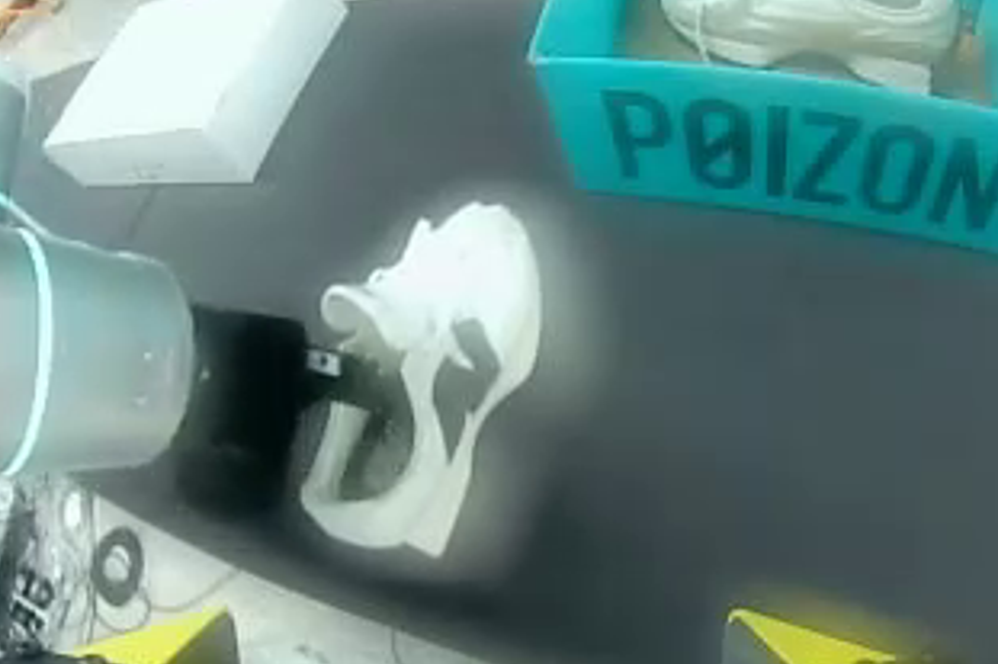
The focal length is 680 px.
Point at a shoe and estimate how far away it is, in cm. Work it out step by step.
Location: (441, 319)
Endpoints: (408, 544), (441, 225)
Apparent size = sqrt((441 - 408)^2 + (544 - 225)^2) = 321 px
Physical size: about 24.7 cm
Depth = focal length * physical size / apparent size = 680 * 24.7 / 321 = 52.3 cm
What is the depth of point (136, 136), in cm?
69.1
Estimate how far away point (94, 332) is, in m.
0.218
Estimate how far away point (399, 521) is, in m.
0.457
